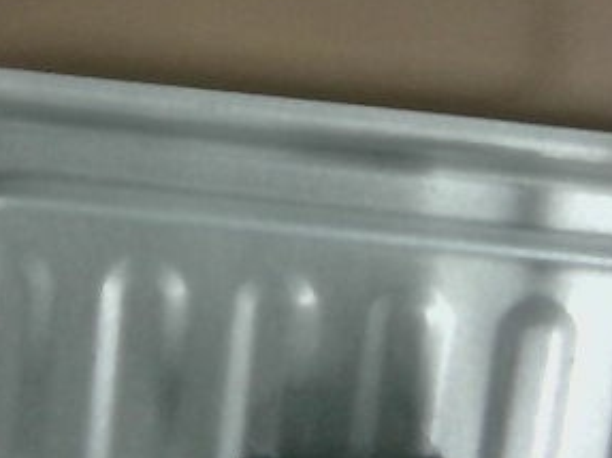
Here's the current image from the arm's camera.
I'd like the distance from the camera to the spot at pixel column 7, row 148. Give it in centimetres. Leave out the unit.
15.0
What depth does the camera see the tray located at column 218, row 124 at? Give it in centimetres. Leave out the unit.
14.9
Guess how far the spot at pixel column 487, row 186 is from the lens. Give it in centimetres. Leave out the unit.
15.5
